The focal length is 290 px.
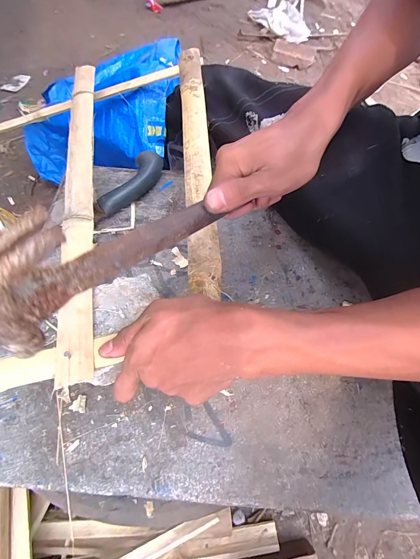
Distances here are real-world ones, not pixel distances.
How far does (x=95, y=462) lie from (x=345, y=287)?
1.232 ft

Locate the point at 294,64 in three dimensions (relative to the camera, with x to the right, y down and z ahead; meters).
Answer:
(0.318, -0.811, 1.079)

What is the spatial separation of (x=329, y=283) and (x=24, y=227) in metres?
0.376

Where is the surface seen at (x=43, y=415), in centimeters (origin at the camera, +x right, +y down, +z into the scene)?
(-18.5, 15.1, 31.8)

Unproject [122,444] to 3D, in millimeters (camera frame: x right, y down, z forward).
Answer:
(-94, 178, 309)

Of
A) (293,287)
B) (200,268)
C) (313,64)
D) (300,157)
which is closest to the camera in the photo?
(300,157)

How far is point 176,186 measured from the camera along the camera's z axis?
47.3 centimetres

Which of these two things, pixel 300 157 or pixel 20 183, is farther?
pixel 20 183

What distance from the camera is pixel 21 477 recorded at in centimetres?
29.3

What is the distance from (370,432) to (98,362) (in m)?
0.309

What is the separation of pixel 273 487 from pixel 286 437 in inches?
1.96

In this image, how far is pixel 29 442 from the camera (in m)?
0.306

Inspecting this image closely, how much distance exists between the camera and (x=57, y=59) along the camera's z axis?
1022 mm

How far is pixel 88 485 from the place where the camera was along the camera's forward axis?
0.292 metres

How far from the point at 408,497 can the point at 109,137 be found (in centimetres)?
72.4

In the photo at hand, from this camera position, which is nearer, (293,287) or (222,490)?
(222,490)

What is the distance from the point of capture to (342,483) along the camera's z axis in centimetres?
30.2

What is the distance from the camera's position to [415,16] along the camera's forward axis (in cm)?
27.4

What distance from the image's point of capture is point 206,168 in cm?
36.2

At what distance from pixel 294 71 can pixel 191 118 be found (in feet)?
2.957

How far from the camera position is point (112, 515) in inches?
13.61

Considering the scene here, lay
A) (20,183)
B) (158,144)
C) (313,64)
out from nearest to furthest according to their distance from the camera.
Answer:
(158,144) → (20,183) → (313,64)

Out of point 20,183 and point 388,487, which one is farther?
point 20,183
